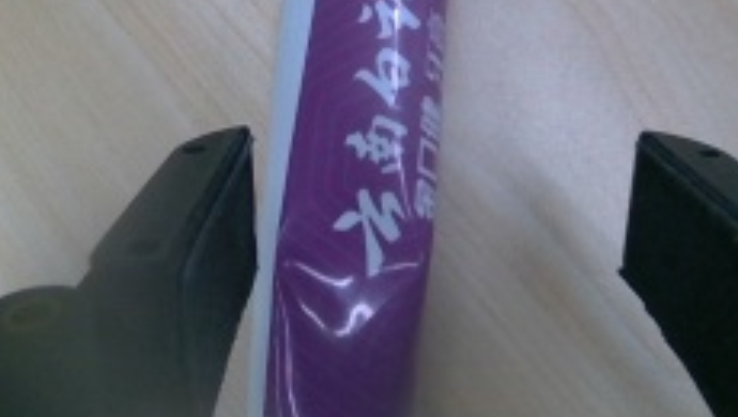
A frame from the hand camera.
which is deeper point (x=454, y=364) or the tube near (x=357, y=152)

Point (x=454, y=364).

Point (x=383, y=184) and point (x=454, y=364): distance? No need to be exact.

Around 5 cm.

i need the depth for point (x=470, y=271)
No need to be exact.

Around 15 cm.

Distance of the tube near (x=357, y=152) relative to point (x=624, y=123)? No need to be exact.

Around 6 cm.

Compute the norm of the vector from point (x=601, y=187) to point (x=431, y=43). No need to be exact.

Around 5 cm.

How much distance separates the camera from point (x=383, y=184)? No need to be exact.

Around 12 cm.

Is distance camera to point (x=248, y=85) smaller than 30 cm?

Yes.

